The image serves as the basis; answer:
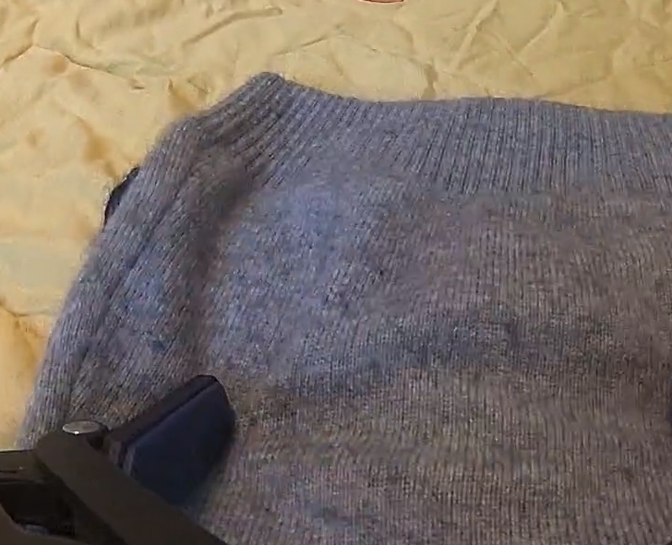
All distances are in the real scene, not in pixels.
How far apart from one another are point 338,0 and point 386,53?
63 mm

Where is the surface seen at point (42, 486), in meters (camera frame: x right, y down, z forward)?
(-0.043, 0.031, 0.090)

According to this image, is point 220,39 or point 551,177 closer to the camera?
point 551,177

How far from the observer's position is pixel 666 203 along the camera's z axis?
0.601 ft

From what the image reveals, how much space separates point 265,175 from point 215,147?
0.68 inches

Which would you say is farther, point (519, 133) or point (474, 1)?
point (474, 1)

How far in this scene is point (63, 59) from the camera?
0.30 metres

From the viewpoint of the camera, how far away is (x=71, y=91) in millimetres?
275

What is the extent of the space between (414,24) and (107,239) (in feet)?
0.68

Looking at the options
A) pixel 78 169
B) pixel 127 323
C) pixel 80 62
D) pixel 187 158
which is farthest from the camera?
pixel 80 62

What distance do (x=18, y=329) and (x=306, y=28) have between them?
0.651 feet

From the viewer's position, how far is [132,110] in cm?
26.0

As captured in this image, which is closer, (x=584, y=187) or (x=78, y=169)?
(x=584, y=187)

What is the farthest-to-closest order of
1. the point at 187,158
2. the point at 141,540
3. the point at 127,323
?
the point at 187,158
the point at 127,323
the point at 141,540

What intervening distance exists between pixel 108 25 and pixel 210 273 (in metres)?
0.21

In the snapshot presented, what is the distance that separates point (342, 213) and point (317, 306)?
35 millimetres

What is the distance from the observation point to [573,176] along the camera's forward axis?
19.7 centimetres

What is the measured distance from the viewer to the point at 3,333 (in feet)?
0.59

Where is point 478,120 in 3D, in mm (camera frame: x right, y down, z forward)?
(47, -51, 225)

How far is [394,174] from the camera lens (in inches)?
7.94

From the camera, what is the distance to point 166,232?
170 mm

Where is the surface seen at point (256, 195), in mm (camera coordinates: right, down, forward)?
(-23, -22, 197)

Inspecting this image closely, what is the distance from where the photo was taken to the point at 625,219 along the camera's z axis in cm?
17.9
